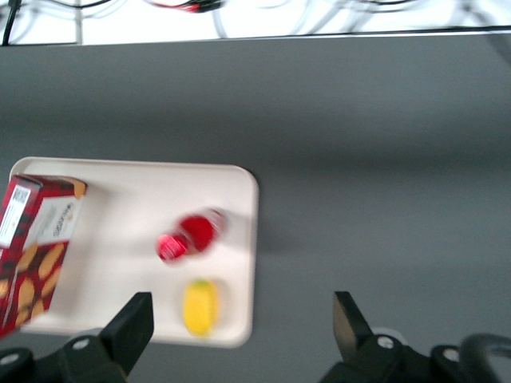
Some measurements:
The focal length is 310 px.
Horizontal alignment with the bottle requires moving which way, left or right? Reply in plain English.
For the bottle, it's left.
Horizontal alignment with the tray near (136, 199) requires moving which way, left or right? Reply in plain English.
For the tray, it's left.
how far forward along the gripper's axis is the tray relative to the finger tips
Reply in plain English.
Roughly 31.8 cm ahead of the tips.
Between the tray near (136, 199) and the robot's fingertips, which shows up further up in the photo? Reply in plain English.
The tray near (136, 199) is further up in the photo.
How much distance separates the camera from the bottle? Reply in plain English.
37.6 cm or so.
